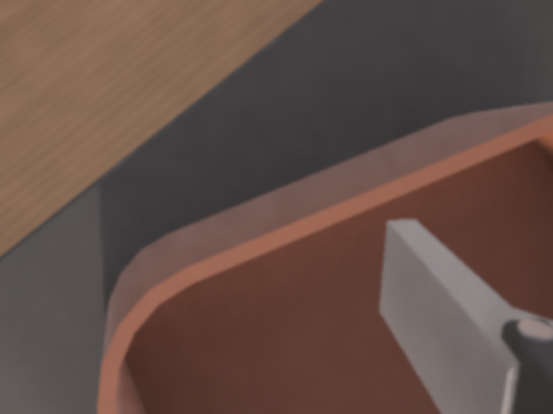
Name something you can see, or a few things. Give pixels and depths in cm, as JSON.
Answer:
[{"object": "bin", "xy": [310, 347], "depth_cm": 29.3}]

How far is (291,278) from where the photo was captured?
0.289m

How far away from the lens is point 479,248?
31.2 centimetres

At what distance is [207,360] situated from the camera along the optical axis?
0.281 meters

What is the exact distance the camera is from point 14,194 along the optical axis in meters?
1.006

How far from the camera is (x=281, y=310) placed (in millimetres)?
288

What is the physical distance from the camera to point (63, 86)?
101.2 cm

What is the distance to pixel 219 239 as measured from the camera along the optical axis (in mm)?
216

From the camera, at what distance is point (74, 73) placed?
1.016 metres

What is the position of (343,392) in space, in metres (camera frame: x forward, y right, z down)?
(0.299, 0.030, 0.088)
